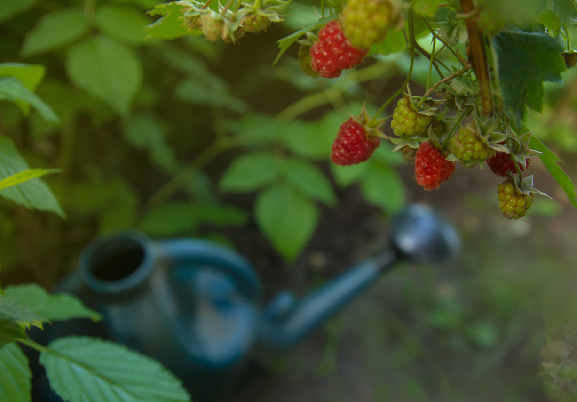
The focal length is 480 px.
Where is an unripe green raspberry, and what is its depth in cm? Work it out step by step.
Position in the image: (408, 120)
Edge pixels: (394, 108), (421, 132)
Size in pixels = √((421 − 394)² + (132 − 108)²) = 36 px
Actual size ≈ 1.3 cm
Depth = focal length × actual size ÷ size in pixels = 480 × 1.3 ÷ 36 = 17.3 cm
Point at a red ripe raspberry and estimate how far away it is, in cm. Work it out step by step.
Position in the image: (334, 51)
Edge pixels: (332, 20), (335, 77)
Size in pixels = √((335 − 332)² + (77 − 20)²) = 57 px
Actual size ≈ 2.0 cm
Depth = focal length × actual size ÷ size in pixels = 480 × 2.0 ÷ 57 = 16.8 cm
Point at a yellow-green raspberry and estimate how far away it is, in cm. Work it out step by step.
Position in the image: (469, 147)
Edge pixels: (453, 136), (490, 157)
Size in pixels = √((490 − 453)² + (157 − 136)²) = 43 px
Actual size ≈ 1.4 cm
Depth = focal length × actual size ÷ size in pixels = 480 × 1.4 ÷ 43 = 15.6 cm
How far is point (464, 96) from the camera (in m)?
0.162
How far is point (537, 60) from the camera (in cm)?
15.5
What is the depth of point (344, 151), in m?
0.204
